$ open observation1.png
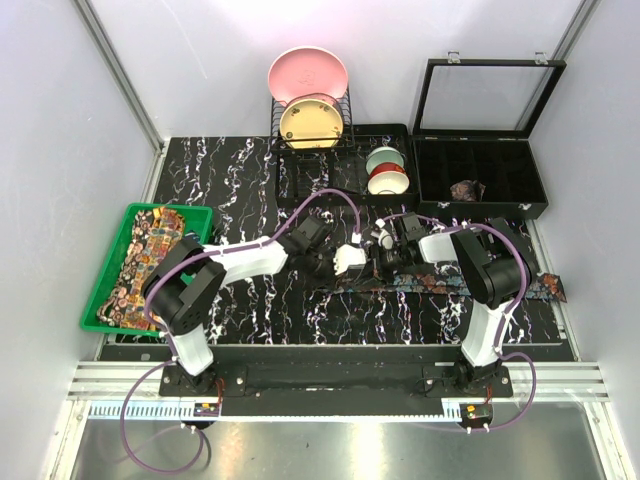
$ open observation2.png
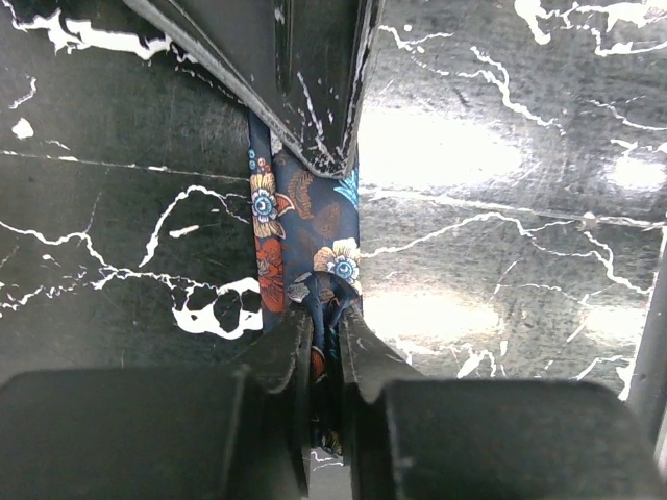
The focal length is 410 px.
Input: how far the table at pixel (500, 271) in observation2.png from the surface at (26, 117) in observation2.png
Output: The distance is about 188 mm.
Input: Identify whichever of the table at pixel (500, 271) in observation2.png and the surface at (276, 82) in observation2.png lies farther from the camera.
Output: The table at pixel (500, 271) in observation2.png is further.
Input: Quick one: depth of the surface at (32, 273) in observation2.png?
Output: 152 mm or so.
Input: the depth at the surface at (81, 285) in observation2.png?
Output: The camera is 155 mm from the surface at (81, 285) in observation2.png.
